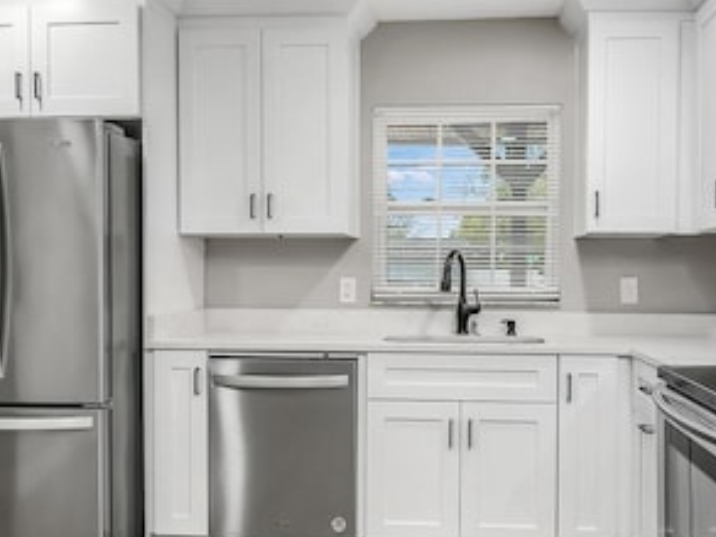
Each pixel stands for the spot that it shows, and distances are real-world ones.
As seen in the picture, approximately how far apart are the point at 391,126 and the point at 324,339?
1.16 meters

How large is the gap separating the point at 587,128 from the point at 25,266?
2392 mm

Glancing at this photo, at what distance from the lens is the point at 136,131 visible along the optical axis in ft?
10.6

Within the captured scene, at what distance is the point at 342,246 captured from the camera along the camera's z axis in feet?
11.7

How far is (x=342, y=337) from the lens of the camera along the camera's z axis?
332 cm

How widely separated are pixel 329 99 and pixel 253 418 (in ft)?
4.73

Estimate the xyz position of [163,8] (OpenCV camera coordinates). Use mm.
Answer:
(-840, -1152, 3203)

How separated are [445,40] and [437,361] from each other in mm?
1631

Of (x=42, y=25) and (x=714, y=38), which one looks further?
(x=42, y=25)

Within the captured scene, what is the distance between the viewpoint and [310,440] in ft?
9.73

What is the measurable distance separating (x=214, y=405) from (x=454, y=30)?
82.8 inches

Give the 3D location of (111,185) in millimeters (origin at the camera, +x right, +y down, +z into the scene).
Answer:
(-973, -341, 2977)

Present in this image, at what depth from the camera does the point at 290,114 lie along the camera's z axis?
10.7 feet

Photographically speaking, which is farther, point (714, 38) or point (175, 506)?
point (175, 506)

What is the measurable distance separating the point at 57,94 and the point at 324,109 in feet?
3.67

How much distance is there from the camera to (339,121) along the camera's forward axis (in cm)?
323

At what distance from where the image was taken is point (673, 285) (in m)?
3.24

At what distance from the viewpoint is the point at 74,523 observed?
295cm

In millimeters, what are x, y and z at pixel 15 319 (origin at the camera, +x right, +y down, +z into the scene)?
(-1321, 198, 2966)

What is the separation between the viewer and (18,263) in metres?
2.95
